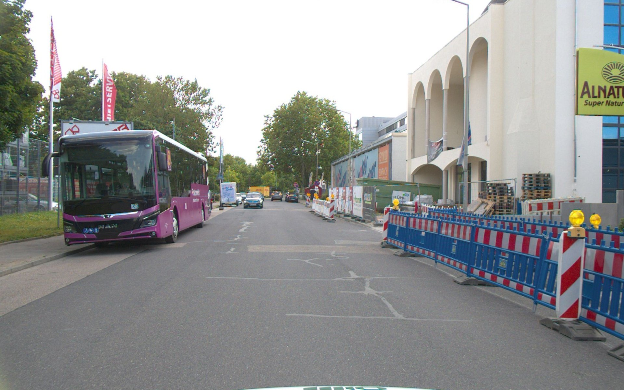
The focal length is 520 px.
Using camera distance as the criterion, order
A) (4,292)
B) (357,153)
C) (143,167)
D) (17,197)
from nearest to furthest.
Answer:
(4,292) → (143,167) → (17,197) → (357,153)

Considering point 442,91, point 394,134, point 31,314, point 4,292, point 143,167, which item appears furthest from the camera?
point 394,134

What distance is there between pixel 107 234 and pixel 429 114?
37.6 meters

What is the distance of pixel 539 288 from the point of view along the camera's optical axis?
7.51 meters

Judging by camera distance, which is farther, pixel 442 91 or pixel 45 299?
pixel 442 91

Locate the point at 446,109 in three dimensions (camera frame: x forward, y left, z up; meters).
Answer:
(38.29, -9.45, 5.75)

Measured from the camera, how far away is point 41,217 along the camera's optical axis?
79.9 feet

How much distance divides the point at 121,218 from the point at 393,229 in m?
7.72

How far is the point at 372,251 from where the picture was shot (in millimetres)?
13833

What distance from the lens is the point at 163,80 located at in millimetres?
78979

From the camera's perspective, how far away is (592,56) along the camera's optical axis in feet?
46.1

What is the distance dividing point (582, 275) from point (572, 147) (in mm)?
20012

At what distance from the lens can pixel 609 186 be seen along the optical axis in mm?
24590

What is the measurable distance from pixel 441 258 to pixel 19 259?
9.66 meters

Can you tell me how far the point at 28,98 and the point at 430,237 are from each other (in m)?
13.3

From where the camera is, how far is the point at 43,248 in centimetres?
1444

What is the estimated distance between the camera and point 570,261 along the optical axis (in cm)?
641

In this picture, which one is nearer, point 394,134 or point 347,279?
point 347,279

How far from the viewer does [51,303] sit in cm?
731

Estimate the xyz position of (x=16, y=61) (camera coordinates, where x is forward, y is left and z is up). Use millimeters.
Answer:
(15189, 8707, 3600)

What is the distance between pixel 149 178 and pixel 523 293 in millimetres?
11047

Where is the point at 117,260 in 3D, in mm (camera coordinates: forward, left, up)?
(12128, 4609, -1506)

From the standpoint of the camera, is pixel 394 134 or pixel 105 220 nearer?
pixel 105 220
